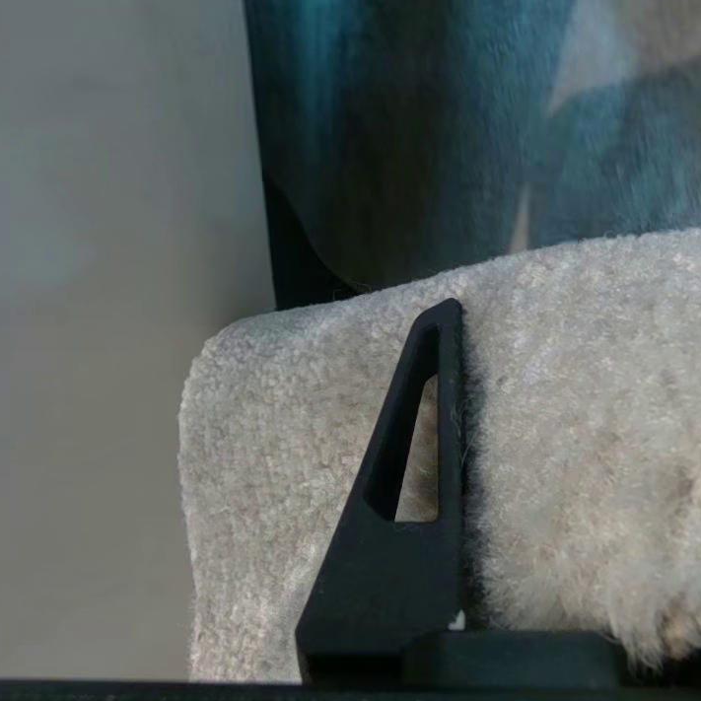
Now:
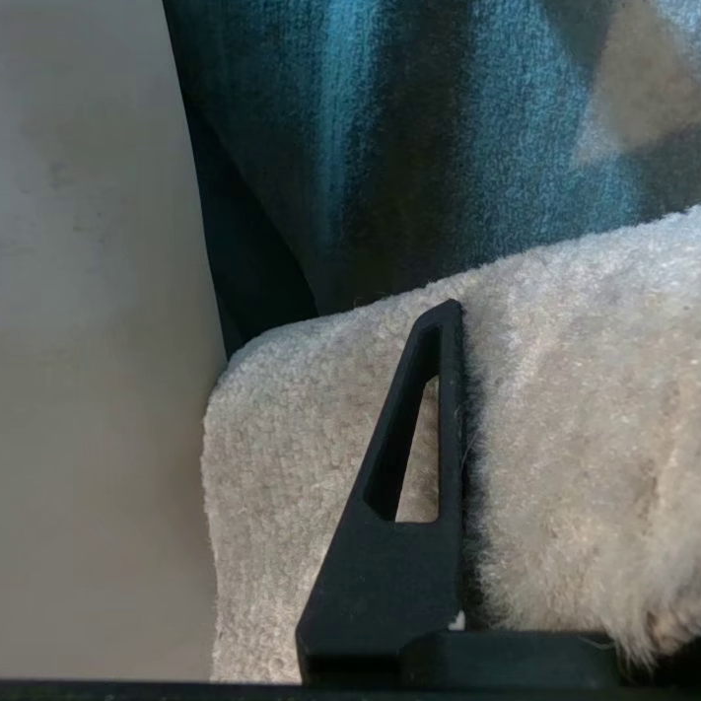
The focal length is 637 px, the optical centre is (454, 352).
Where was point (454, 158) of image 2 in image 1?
[450, 48]
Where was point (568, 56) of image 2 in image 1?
out of view
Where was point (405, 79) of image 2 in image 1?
out of view
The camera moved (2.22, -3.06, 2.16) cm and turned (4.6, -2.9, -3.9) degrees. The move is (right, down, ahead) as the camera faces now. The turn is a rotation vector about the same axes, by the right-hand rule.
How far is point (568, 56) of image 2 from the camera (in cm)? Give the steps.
Match in image 1: out of view, so can't triangulate
Depth ≈ 21.0 cm
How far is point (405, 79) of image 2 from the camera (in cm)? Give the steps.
Match in image 1: out of view, so can't triangulate
Depth ≈ 30.1 cm
